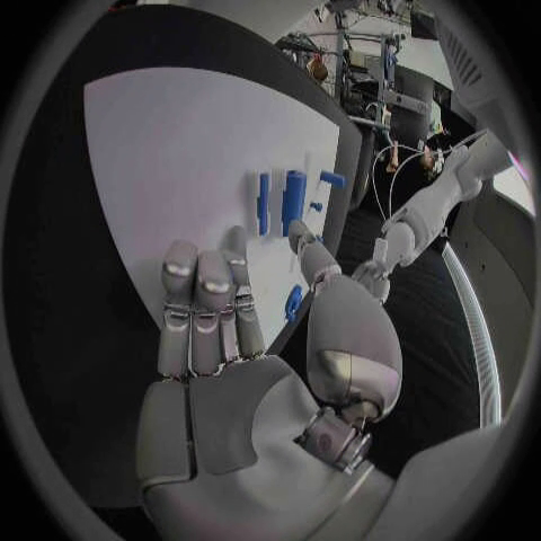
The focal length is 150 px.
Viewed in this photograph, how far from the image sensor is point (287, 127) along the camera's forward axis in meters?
0.142

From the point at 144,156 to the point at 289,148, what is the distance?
0.489 feet

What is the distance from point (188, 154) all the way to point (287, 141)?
0.117m

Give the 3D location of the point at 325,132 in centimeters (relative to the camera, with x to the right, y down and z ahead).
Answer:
(10.1, -18.8, 20.8)

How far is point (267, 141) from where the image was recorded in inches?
5.09

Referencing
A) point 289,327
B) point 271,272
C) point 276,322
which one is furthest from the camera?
point 289,327

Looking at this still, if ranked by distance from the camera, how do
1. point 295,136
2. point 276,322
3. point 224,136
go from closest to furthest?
point 224,136
point 295,136
point 276,322

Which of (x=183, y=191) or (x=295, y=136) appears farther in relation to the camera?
(x=295, y=136)

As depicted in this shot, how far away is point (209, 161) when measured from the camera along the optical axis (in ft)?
0.316

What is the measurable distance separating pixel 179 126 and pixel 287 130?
0.120 meters

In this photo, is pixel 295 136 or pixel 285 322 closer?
pixel 295 136

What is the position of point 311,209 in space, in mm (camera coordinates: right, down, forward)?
(82, -87, 258)

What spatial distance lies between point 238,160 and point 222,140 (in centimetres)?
2.1

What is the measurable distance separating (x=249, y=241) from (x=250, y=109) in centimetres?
10.6

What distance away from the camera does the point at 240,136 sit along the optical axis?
10.7 centimetres

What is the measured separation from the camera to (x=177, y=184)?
8.5 cm

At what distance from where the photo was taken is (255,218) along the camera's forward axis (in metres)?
0.157

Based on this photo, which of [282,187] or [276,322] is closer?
[282,187]

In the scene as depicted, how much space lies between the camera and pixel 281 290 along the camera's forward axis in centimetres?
28.6

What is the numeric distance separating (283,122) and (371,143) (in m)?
1.417

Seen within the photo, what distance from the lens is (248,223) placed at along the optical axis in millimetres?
153

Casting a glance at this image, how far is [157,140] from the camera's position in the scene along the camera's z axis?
2.50 inches

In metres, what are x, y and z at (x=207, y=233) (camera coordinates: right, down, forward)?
(-0.049, -0.024, 0.120)
